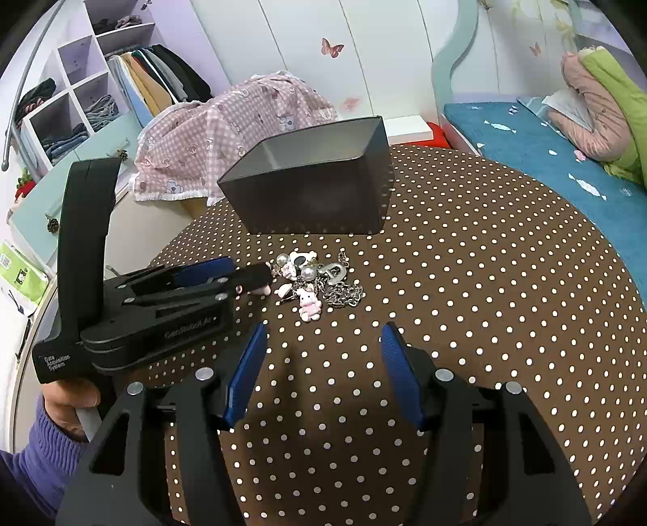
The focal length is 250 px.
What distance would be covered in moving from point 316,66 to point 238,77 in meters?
0.459

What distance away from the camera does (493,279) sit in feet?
0.445

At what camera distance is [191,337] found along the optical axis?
108 millimetres

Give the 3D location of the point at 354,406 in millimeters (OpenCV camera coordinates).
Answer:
(17, 76, 118)

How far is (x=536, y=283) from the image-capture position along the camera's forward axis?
0.392 feet

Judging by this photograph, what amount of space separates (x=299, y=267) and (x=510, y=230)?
0.171 m

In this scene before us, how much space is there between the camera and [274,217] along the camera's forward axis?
22.4cm

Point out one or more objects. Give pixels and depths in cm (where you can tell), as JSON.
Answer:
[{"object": "chain", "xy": [344, 293]}, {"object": "round table", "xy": [485, 283], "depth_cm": 13.6}]

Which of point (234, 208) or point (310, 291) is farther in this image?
point (234, 208)

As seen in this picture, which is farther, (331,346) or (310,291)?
(310,291)

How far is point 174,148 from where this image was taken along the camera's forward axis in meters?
0.738

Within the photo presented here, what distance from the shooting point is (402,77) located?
102.8cm

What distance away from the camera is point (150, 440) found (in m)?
0.044

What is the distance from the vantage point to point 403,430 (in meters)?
0.100

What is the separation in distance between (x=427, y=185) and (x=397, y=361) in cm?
18.7

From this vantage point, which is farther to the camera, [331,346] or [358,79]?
[358,79]

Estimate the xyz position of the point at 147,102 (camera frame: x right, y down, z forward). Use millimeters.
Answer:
(-793, -726, 742)

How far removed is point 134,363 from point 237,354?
5.8cm
